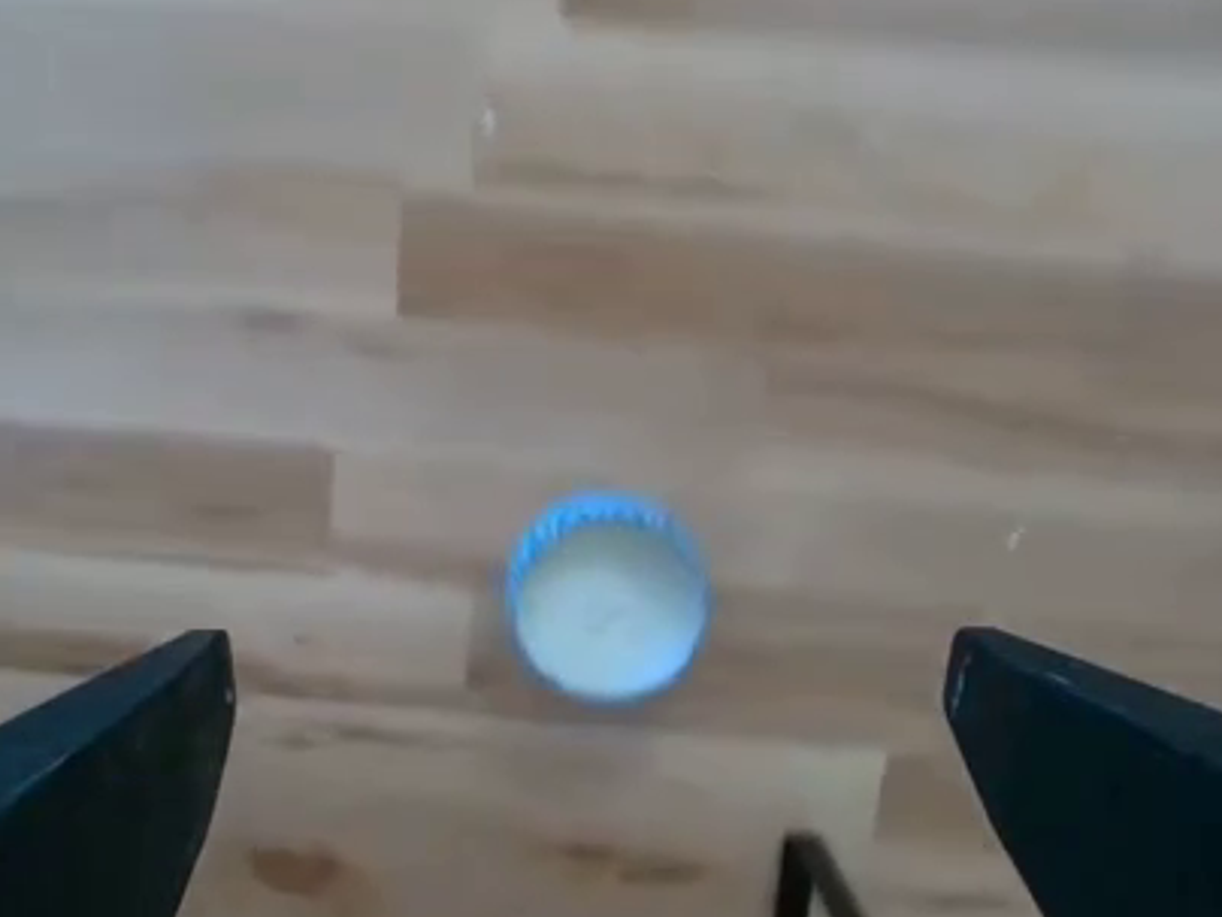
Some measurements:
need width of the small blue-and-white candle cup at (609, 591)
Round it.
Approx. 6 cm.
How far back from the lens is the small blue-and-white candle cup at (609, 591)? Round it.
Approx. 30 cm.
